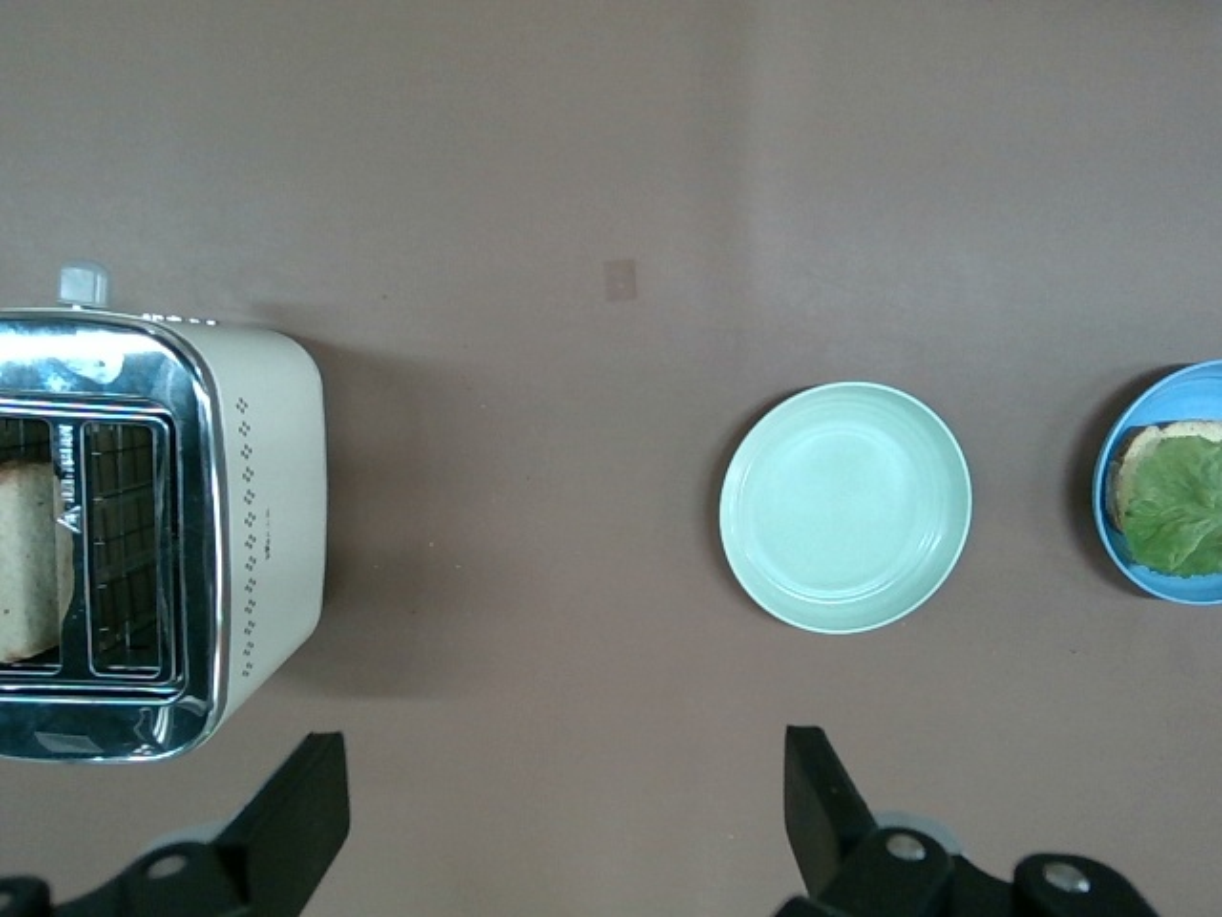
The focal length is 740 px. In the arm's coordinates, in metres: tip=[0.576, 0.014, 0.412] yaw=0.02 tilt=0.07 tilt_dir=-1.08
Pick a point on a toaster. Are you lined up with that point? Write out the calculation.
Toaster: at (163, 449)
Where the gripper would land: (586, 463)
Error right in the picture ≈ -0.217 m
Error up in the picture ≈ 0.040 m
Picture right, in the arm's axes = (cos(yaw), sin(yaw)) = (cos(0.02), sin(0.02)) = (1.000, 0.020)
Picture up, in the arm's axes = (-sin(yaw), cos(yaw)) = (-0.020, 1.000)
Move = error right * picture right + error up * picture up = -0.217 * (1.000, 0.020) + 0.040 * (-0.020, 1.000) = (-0.218, 0.036) m
Target = tip + move = (0.576, 0.014) + (-0.218, 0.036) = (0.358, 0.050) m
Distance to move = sqrt((-0.218)^2 + 0.036^2) = 0.221 m
Lined up (within 0.02 m)? 0.221 >= 0.02, so no
